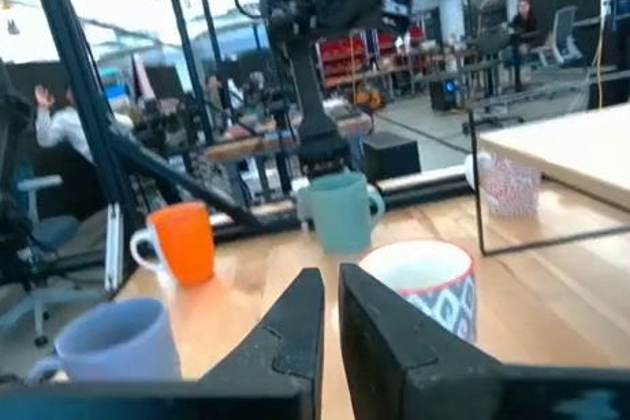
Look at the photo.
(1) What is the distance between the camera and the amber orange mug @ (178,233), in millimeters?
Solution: Roughly 603 mm
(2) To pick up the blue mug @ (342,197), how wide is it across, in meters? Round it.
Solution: Roughly 0.10 m
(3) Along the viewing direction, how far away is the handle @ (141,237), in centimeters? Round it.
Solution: Roughly 63 cm
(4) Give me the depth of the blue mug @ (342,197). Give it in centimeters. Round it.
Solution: Roughly 59 cm
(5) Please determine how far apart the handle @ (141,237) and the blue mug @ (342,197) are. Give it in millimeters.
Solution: Roughly 286 mm
